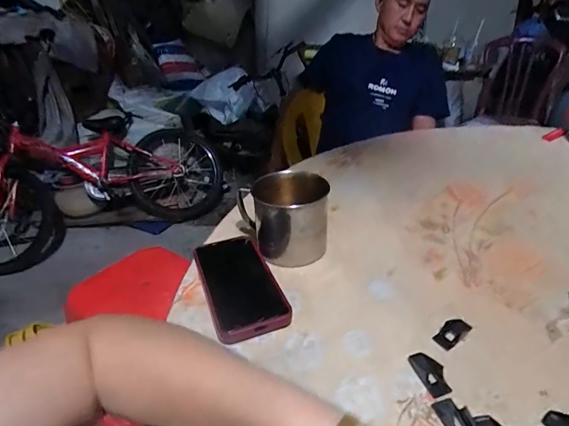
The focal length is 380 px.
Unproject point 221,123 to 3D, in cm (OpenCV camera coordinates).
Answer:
(-38.4, -55.1, 234.3)

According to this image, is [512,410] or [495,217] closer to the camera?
[512,410]

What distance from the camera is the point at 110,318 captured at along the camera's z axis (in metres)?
0.32

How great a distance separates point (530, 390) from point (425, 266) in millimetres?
174

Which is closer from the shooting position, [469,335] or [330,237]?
[469,335]

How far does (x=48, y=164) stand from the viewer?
1584 mm

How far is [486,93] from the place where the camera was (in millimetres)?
2423

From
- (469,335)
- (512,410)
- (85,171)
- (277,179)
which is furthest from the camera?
(85,171)

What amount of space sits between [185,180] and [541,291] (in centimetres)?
181.4

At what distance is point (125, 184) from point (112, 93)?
1.448 feet

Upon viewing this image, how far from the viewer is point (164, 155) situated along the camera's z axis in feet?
6.66

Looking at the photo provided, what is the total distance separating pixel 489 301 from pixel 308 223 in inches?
8.48

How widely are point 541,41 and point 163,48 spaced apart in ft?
6.65

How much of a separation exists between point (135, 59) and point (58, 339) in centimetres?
180.7

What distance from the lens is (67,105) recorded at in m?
1.41

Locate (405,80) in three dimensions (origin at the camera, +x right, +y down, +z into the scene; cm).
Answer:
(45.4, -50.0, 143.8)

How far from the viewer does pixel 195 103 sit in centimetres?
212.8

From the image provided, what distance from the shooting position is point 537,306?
410 millimetres

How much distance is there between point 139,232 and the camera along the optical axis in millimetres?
1894

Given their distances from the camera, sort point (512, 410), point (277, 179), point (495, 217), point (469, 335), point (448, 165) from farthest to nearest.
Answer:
point (448, 165)
point (495, 217)
point (277, 179)
point (469, 335)
point (512, 410)

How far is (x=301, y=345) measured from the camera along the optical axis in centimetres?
37.1

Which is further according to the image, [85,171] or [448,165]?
[85,171]

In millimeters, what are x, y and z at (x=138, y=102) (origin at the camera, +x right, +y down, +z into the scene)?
(-694, -525, 1821)
